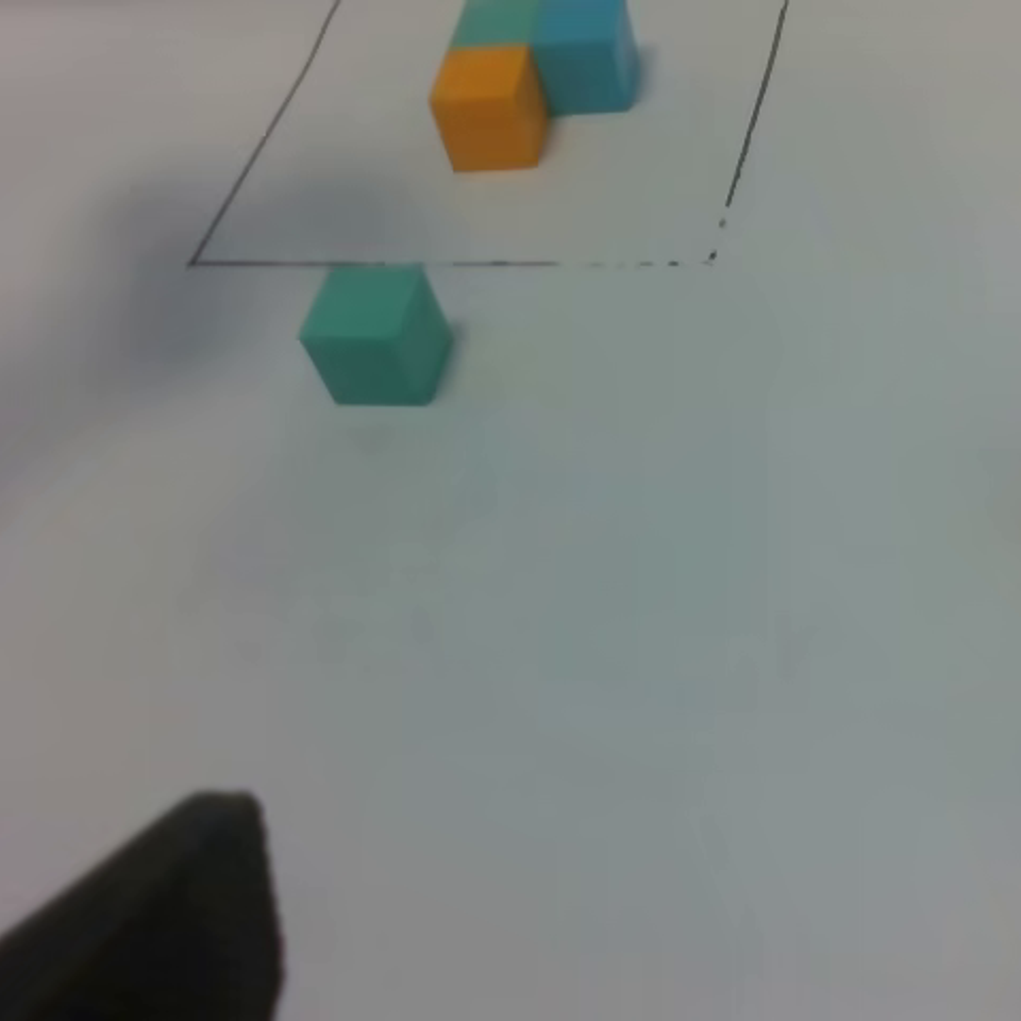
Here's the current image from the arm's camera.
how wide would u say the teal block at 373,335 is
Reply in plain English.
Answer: Side to side, the width of the teal block at 373,335 is about 5.7 centimeters.
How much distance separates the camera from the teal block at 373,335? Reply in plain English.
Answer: Judging by eye, the teal block at 373,335 is 46.1 centimeters from the camera.
